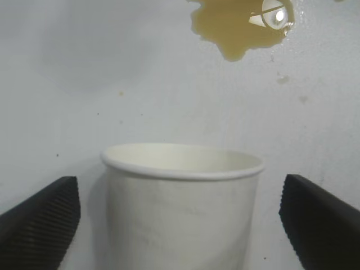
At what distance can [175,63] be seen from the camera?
0.163 meters

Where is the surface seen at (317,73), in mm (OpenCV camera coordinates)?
(81, -31, 166)

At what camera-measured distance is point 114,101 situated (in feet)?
0.525

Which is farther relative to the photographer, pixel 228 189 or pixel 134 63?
pixel 134 63

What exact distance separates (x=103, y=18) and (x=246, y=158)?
0.117 metres

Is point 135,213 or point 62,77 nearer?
point 135,213

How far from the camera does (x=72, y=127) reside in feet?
0.519

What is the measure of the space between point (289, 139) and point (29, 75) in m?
0.155

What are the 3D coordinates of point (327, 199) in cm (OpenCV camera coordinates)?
(4.8, 2.4, 9.0)

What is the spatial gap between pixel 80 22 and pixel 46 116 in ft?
0.190

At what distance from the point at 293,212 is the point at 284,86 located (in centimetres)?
8.3

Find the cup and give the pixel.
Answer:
(180,208)

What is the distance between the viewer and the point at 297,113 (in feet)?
0.537

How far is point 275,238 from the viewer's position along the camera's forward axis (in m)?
0.158

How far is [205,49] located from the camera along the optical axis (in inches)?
6.48

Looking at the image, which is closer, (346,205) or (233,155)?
(346,205)

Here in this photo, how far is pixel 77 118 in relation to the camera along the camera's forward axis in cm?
15.9

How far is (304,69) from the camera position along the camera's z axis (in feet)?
0.544
